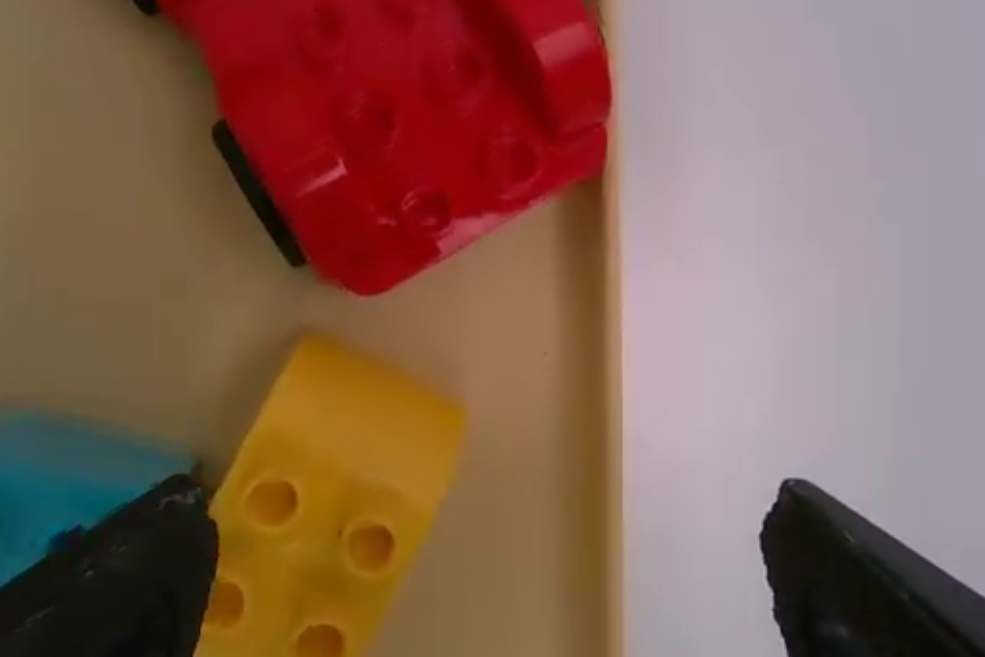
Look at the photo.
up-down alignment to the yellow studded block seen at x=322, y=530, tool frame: 0.7 inches down
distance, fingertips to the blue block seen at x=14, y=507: 2.7 inches
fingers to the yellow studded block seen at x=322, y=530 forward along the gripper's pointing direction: 0.6 inches
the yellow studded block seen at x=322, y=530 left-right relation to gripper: left
